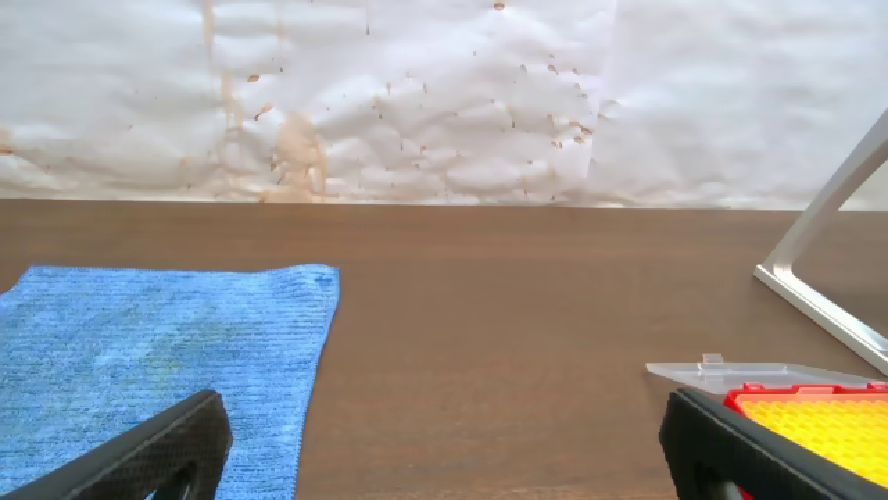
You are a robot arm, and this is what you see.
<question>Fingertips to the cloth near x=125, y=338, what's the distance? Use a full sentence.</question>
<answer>The cloth near x=125, y=338 lies roughly 35.8 cm from the fingertips.</answer>
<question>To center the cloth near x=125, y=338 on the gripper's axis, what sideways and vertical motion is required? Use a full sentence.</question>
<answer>The in-plane displacement from the gripper axis to the cloth near x=125, y=338 amounts to 25.9 cm left and 14.6 cm down.</answer>
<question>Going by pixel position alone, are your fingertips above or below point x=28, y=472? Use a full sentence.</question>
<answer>The fingertips appear above point x=28, y=472 in the image.</answer>
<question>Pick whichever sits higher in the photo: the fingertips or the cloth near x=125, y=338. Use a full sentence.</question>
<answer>In the photo, the cloth near x=125, y=338 appears higher than the fingertips.</answer>
